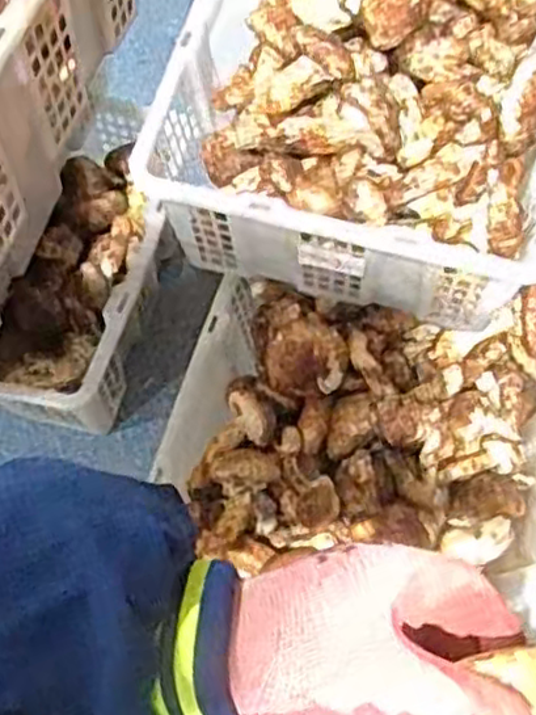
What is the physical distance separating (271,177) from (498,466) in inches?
13.31

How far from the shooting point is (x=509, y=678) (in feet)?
1.020

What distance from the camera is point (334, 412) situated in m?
0.810

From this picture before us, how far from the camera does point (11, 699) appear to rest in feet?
0.921

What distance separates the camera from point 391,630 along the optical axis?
12.15 inches

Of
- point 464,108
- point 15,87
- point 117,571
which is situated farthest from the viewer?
point 464,108

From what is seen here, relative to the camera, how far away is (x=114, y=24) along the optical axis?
0.694 metres

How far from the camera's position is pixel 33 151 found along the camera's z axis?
63.2 cm

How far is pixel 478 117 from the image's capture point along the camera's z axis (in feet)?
2.323

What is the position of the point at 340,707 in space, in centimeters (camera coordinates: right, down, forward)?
(2.6, 12.4, 29.6)

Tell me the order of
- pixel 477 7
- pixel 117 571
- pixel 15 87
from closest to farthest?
pixel 117 571 → pixel 15 87 → pixel 477 7

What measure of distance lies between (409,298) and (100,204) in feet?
1.130

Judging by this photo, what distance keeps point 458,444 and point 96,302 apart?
383 mm

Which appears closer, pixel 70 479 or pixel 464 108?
pixel 70 479

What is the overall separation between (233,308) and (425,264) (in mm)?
224

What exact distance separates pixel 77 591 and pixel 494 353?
64.5 cm

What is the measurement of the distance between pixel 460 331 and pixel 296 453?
0.196 metres

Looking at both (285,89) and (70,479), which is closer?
(70,479)

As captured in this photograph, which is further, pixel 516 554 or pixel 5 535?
pixel 516 554

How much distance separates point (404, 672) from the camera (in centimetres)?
30.2

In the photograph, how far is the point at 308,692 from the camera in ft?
0.973

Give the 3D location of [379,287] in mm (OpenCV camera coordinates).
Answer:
(99, -62, 744)

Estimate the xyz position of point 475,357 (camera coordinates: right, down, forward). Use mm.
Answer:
(210, 0, 846)
